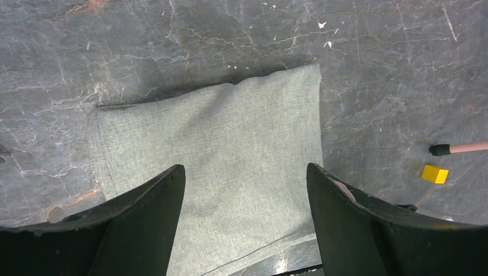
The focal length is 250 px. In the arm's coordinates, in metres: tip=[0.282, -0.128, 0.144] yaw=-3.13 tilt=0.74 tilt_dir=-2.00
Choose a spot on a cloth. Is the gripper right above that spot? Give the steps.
Cloth: at (237, 130)
Spot straight below the gripper: (202, 131)
Offset right in the picture ~ 0.039 m
Offset up in the picture ~ -0.001 m
Picture right, in the arm's axes = (cos(yaw), sin(yaw)) = (cos(-3.13), sin(-3.13)) = (-1.000, -0.012)
Picture up, in the arm's axes = (-sin(yaw), cos(yaw)) = (0.012, -1.000)
Move = offset right * picture right + offset up * picture up = 0.039 * (-1.000, -0.012) + (-0.001) * (0.012, -1.000) = (-0.039, 0.001) m
New position = tip + move = (0.282, -0.128) + (-0.039, 0.001) = (0.243, -0.127) m
Distance to move = sqrt((-0.039)**2 + 0.001**2) = 0.039 m
Lined up (within 0.02 m)? 0.039 >= 0.02, so no
